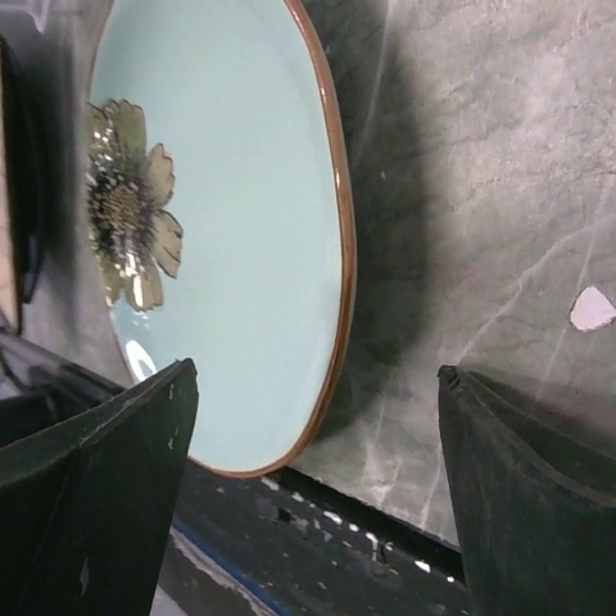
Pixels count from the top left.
Is the gripper's aim off the plate at (220, 204) by no more than 2 cm? True or false?
False.
Along the approach axis only, how far from the fingertips to the plate at (220, 204)?
8.8 cm.
